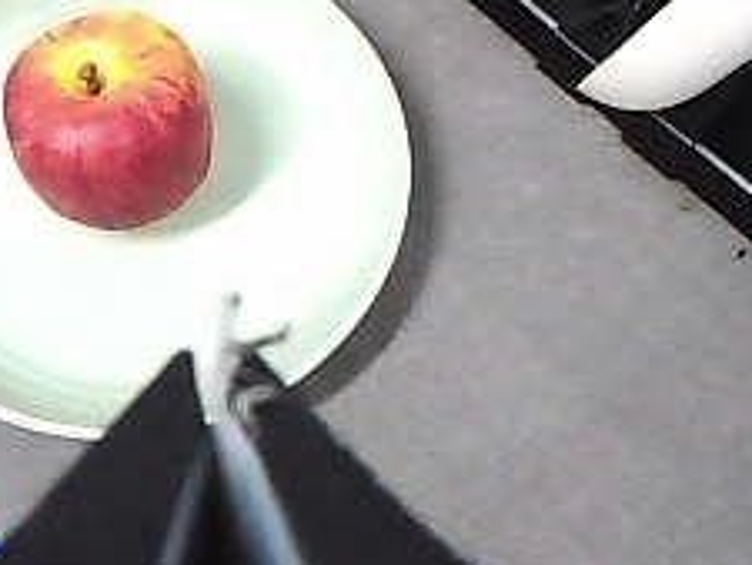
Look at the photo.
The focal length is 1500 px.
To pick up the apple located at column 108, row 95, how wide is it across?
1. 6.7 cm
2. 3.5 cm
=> 1
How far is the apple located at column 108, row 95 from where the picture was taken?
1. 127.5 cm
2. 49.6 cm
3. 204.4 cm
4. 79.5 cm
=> 2
